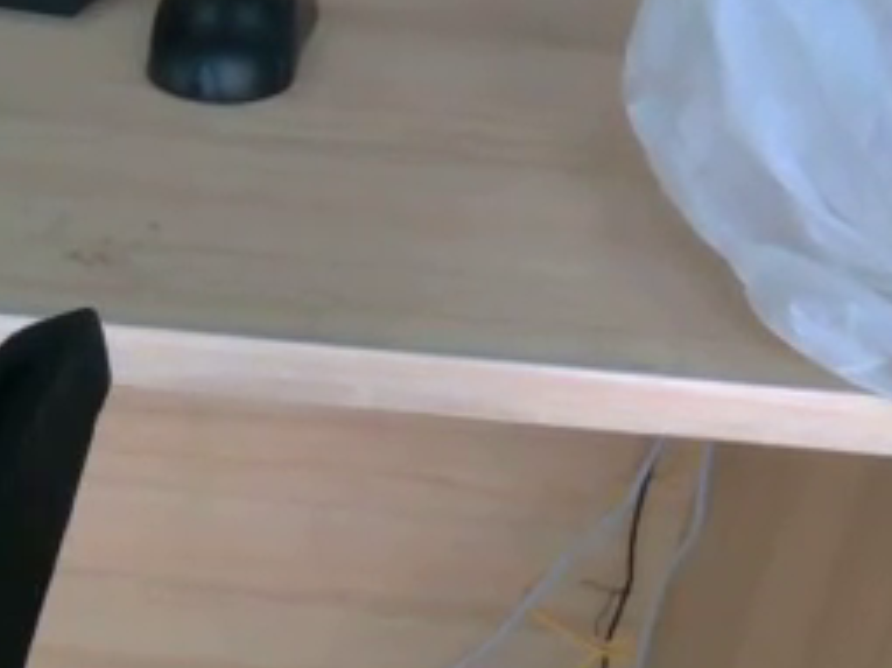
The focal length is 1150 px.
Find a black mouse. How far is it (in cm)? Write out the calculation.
Position in the image: (239, 8)
Edge pixels: (157, 9), (300, 57)
Span in pixels = sqrt((300 - 157)**2 + (57 - 9)**2) = 151 px
Physical span ~ 5.2 cm
Distance = focal length * physical span / span in pixels = 1150 * 5.2 / 151 = 39.6 cm
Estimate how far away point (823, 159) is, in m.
0.288
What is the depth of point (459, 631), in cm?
105.3
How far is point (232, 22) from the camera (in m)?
0.398
